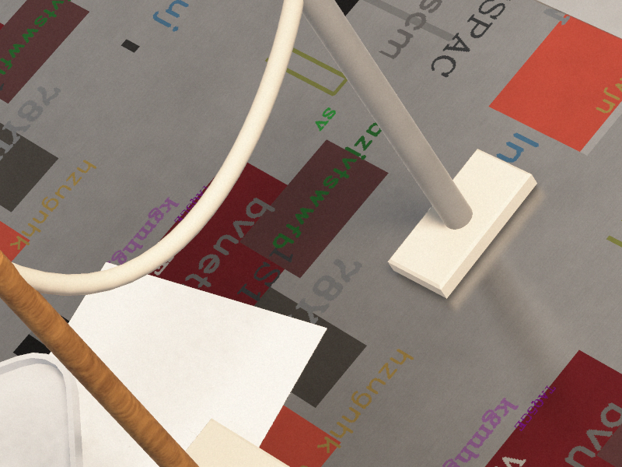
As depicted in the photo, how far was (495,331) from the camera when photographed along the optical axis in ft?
5.605

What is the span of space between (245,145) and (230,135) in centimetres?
33.3

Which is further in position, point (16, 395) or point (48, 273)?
point (16, 395)

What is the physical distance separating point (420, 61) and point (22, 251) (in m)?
0.330

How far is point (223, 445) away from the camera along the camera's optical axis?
1.730 metres

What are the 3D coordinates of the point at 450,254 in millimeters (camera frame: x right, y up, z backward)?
(94, -14, -1740)

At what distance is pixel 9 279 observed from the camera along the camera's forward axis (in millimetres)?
1475

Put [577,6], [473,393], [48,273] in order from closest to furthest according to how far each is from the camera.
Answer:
[48,273], [473,393], [577,6]

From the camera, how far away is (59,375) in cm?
184.3

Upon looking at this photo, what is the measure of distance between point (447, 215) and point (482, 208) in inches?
1.12

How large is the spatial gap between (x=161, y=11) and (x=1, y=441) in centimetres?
38.3

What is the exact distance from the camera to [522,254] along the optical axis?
1734 millimetres

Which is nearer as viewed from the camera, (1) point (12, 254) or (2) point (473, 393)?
(2) point (473, 393)

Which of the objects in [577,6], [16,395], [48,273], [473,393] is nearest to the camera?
[48,273]

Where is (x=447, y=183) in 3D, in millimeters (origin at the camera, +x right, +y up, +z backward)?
(90, 33, -1718)

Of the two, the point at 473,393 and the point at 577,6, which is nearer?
the point at 473,393

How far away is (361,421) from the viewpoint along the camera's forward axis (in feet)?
5.620

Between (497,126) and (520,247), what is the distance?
0.355 ft

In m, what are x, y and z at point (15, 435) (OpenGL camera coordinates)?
(-0.208, -0.142, -1.829)

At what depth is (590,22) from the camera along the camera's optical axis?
2.907 meters

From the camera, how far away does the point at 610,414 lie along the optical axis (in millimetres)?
1634

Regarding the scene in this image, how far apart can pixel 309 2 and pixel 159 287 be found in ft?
1.167

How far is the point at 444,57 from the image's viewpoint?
1.864 metres
